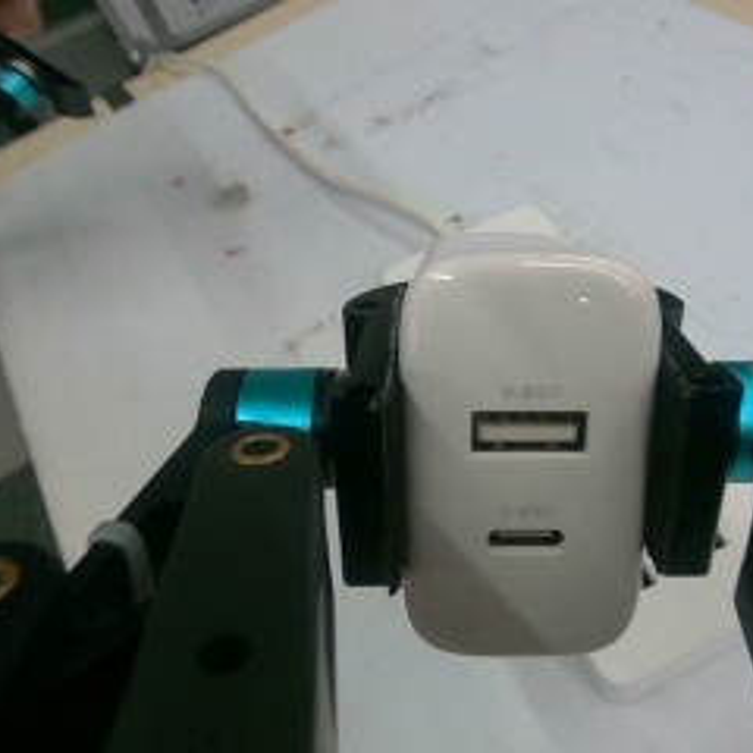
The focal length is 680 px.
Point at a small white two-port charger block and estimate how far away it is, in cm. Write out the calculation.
Location: (528, 349)
Endpoints: (406, 443), (644, 443)
Span in pixels = 644 - 406 = 238 px
Real span ≈ 3.3 cm
Distance from the camera = focal length · real span / span in pixels = 680 · 3.3 / 238 = 9.4 cm
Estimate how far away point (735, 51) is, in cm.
42.5
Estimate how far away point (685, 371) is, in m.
0.088
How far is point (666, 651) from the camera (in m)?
0.213
